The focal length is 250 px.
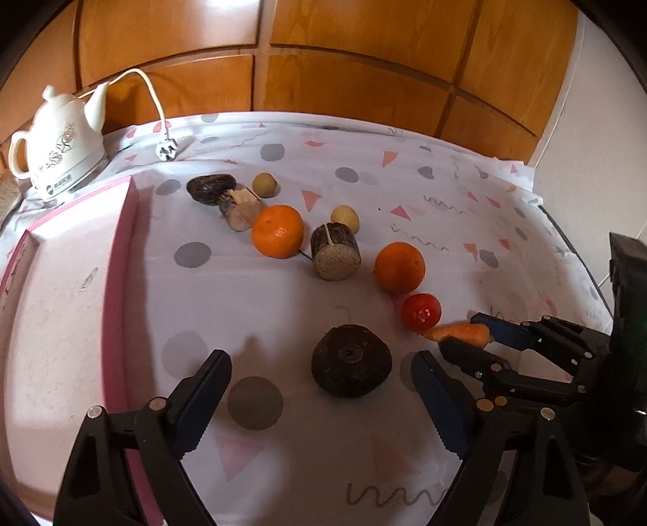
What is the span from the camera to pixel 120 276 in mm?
137

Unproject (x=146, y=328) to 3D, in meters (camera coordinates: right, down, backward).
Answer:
(-0.114, 0.030, -0.131)

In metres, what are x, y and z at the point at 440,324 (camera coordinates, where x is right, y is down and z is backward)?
(0.092, 0.033, -0.175)

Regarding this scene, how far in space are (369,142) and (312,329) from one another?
352 mm

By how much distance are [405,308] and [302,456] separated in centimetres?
11.1

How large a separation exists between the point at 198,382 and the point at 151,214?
7.64 inches

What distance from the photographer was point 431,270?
211 mm

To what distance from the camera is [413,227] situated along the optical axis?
0.249 m

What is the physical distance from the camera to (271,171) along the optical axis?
10.49 inches

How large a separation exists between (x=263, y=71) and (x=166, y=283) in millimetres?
392

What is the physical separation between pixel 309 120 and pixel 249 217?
0.294 m

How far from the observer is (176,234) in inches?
7.23

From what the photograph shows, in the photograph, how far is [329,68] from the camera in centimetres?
31.3

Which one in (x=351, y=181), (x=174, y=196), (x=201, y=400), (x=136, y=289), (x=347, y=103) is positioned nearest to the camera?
(x=201, y=400)

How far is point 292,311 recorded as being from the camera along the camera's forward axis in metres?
0.162

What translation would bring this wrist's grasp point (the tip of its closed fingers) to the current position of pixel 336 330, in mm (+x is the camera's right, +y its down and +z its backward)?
(9, -8, -5)

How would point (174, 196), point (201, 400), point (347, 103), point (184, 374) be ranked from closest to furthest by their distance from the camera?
point (201, 400) < point (184, 374) < point (174, 196) < point (347, 103)

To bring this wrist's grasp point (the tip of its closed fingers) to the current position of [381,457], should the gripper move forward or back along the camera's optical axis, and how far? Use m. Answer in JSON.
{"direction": "back", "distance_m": 0.021}

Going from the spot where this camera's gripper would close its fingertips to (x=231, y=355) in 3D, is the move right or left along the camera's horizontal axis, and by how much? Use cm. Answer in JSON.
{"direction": "left", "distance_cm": 5.2}

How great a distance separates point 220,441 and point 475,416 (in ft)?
0.386

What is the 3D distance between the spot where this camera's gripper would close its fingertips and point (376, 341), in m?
0.031

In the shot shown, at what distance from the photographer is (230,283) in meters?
0.165

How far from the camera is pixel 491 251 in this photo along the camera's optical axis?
0.831 feet

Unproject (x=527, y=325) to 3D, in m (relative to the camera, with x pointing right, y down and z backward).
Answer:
(0.155, 0.032, -0.137)

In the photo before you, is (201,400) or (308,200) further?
(308,200)

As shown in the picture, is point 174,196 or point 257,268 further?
point 174,196

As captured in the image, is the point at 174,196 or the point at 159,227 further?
the point at 174,196
